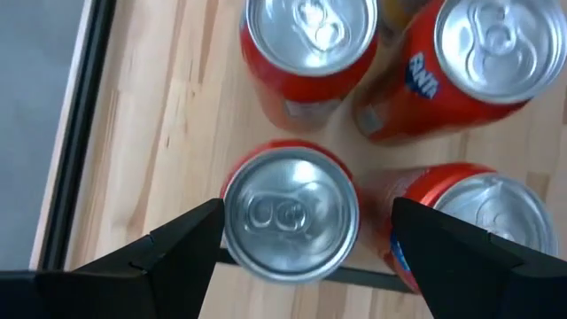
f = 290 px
How far does the hand need to go straight ahead to be even with the slim can seen at [307, 38], in centimeters? No need to be exact. Say it as you would aloud.
=> three centimetres
What two moves in the plane at right angles to the fingers would put the TCP in line with the slim can seen at [307, 38], in centimeters? No need to be exact. Say it as you would aloud.
=> left: zero centimetres, up: six centimetres
